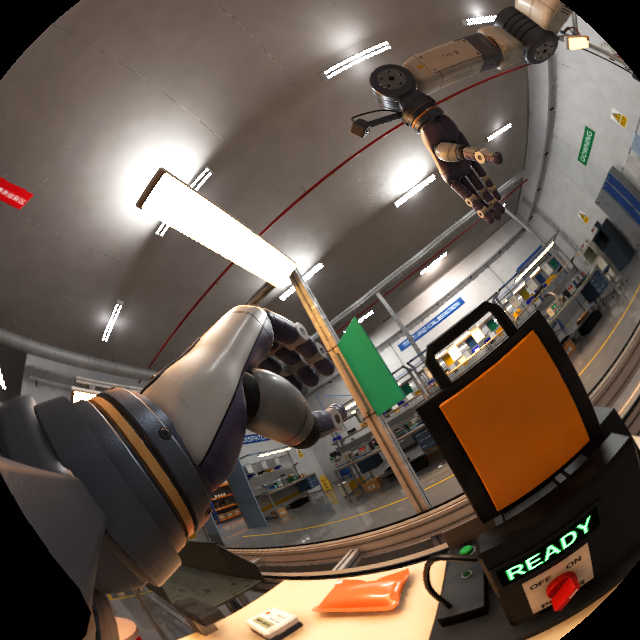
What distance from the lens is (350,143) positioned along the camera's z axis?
3062 mm

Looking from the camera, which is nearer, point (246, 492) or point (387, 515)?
point (387, 515)

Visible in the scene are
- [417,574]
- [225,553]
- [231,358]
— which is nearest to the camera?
[231,358]

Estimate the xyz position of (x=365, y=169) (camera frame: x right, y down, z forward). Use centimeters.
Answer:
(79.1, -261.5, 357.3)

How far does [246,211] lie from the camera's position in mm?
3356

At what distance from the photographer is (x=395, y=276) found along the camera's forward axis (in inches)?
224.22

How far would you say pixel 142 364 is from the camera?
189.58 inches

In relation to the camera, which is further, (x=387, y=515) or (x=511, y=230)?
(x=511, y=230)

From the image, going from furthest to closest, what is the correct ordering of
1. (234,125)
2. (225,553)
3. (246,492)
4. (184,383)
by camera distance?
(246,492) → (234,125) → (225,553) → (184,383)

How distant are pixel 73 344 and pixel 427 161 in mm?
8384

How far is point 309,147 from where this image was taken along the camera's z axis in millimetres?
2902

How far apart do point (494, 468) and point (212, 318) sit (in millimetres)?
5335

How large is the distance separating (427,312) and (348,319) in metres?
3.086

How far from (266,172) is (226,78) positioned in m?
1.540

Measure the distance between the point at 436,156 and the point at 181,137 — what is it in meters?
3.248

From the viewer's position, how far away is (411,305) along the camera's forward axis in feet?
28.399

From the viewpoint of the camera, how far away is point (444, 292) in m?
8.102

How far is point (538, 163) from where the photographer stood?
4125mm

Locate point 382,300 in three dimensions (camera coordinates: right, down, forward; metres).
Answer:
(1.527, -0.477, 5.741)

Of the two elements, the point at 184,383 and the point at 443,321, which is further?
the point at 443,321

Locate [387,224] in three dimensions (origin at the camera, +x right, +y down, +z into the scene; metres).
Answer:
(1.501, -2.124, 4.930)

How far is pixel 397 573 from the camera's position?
253 millimetres

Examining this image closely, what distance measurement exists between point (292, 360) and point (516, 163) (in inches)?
359.36
